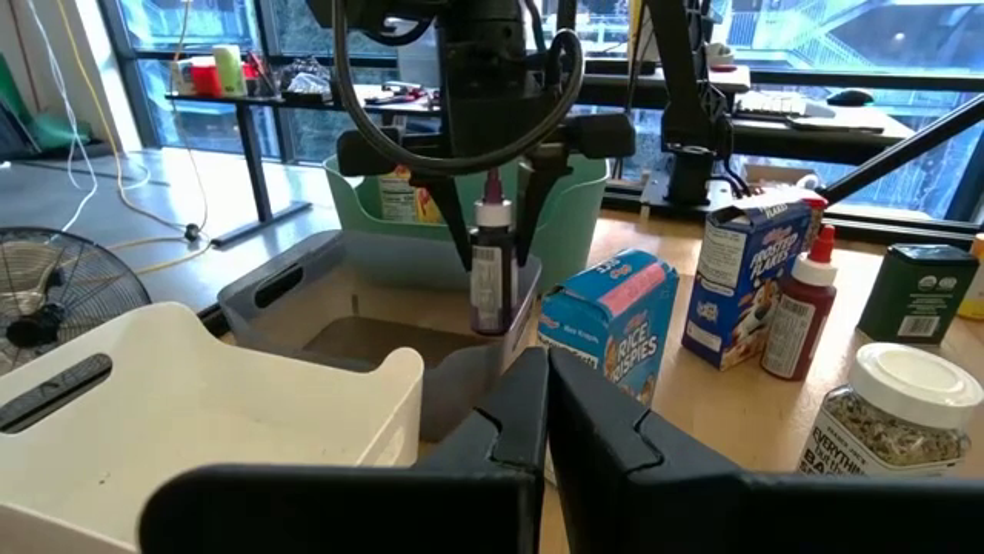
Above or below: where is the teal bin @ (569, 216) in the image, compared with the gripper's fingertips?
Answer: Above
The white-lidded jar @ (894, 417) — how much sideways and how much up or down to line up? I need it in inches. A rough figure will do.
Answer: 6in to the right and 3in down
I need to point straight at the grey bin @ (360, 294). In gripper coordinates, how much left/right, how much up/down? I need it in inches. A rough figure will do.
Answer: 5in to the left and 4in down
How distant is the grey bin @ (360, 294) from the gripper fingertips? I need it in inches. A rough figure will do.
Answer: ~15in
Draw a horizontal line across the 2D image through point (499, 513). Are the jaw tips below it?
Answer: No
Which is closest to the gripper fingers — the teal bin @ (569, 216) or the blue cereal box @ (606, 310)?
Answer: The blue cereal box
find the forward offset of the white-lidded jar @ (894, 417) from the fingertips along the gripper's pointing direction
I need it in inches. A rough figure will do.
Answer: ~3in
